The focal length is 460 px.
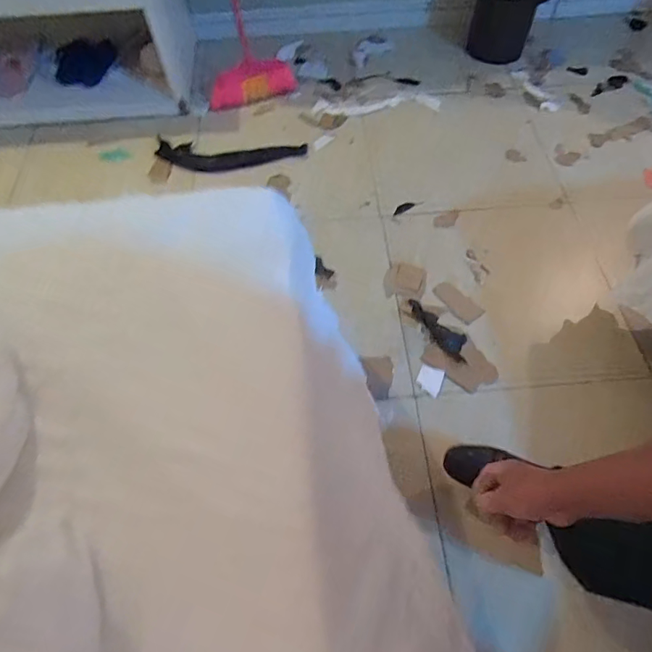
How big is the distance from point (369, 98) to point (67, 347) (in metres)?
1.409

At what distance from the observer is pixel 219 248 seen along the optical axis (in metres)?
0.720

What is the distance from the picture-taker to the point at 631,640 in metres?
0.899

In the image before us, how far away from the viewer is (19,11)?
1356mm

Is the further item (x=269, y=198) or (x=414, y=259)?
(x=414, y=259)

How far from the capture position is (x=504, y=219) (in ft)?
4.742

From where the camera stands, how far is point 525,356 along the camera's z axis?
1.220 metres

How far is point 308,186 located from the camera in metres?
1.463

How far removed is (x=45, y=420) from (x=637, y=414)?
125.2 centimetres

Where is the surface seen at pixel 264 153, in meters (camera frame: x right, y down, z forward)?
(-0.204, -0.567, 1.508)

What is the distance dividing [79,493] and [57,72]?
1783 millimetres

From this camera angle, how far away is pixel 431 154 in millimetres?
1529

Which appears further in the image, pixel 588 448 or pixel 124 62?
pixel 124 62

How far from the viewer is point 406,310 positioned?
1251 mm

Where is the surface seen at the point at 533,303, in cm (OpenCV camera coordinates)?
(60.2, -6.6, 132.7)

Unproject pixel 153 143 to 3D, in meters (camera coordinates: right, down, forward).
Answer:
(-0.595, -0.630, 1.578)

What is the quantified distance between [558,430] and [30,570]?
3.537ft

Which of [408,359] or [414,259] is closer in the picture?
[408,359]

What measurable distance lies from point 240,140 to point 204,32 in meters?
0.504

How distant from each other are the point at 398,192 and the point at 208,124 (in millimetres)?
716

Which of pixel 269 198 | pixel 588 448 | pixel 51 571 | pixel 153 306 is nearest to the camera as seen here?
pixel 51 571

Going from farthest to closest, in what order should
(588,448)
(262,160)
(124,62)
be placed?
1. (124,62)
2. (262,160)
3. (588,448)

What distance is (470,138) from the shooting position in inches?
61.62
